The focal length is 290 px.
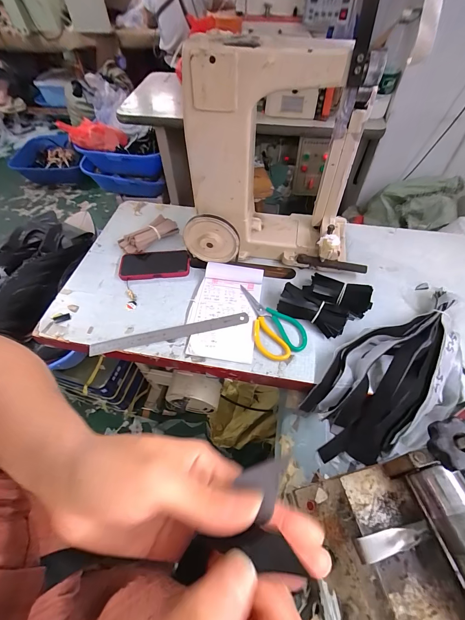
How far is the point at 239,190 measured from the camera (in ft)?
1.949

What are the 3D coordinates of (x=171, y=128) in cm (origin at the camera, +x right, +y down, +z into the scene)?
(-28.3, -83.9, 133.0)

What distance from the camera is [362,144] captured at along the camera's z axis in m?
1.434

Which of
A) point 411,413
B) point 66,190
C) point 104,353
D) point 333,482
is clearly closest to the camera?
point 333,482

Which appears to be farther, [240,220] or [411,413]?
[240,220]

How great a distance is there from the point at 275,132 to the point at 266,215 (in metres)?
0.826

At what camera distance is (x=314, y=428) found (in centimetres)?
55.3

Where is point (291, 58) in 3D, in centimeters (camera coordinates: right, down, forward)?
(8.7, -36.9, 42.3)

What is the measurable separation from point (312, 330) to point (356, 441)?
220 mm

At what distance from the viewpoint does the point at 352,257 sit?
2.312 ft

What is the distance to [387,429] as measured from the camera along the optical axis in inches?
19.86

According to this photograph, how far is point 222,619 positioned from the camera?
11.5cm

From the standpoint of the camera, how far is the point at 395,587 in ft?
0.906

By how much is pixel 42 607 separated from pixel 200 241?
581 millimetres

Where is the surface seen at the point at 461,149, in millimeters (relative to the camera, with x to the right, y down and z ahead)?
(1028, -722, 1297)

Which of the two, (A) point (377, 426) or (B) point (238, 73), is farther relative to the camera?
(A) point (377, 426)

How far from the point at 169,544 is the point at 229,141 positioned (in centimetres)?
56.0

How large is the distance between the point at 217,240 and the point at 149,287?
0.196 meters

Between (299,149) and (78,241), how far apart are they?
1170 mm

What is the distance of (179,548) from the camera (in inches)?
7.03

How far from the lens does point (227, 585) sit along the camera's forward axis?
0.407 feet

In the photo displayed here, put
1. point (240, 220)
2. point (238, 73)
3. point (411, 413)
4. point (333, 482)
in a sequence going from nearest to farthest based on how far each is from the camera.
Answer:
point (333, 482) → point (238, 73) → point (411, 413) → point (240, 220)

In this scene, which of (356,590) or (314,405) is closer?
(356,590)
